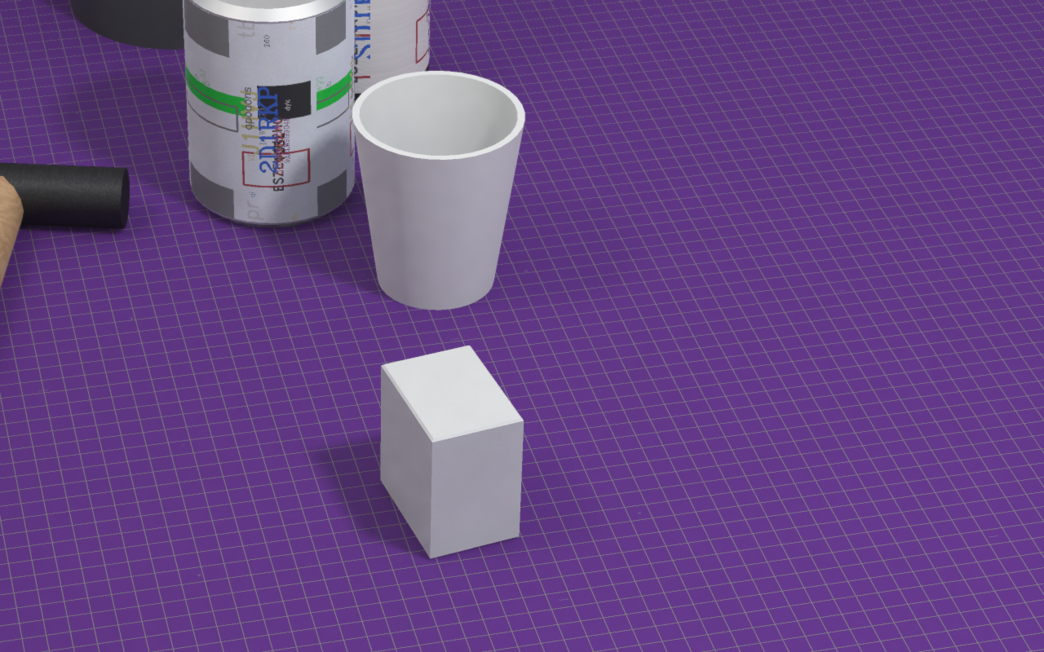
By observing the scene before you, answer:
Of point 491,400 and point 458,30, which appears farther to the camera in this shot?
point 458,30

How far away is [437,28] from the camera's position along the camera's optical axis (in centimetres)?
143.0

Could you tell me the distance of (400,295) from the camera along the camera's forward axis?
1.230m

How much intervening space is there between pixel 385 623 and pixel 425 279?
0.666 feet

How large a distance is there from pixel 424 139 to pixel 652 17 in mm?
242

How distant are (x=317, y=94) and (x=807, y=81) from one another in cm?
27.6

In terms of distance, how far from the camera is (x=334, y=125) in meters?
1.260

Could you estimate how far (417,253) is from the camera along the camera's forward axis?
120.9 cm

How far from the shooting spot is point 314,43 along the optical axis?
1228mm

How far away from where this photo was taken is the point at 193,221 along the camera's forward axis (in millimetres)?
1280

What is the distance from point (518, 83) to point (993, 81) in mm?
232

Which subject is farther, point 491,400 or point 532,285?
point 532,285

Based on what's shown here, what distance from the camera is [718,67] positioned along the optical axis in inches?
55.43

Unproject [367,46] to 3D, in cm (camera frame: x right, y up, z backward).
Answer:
(-7.1, 13.0, -133.3)

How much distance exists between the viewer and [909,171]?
4.377ft

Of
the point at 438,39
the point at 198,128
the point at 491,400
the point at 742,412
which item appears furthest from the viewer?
the point at 438,39

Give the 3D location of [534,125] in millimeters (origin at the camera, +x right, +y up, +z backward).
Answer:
(6, 95, -1357)
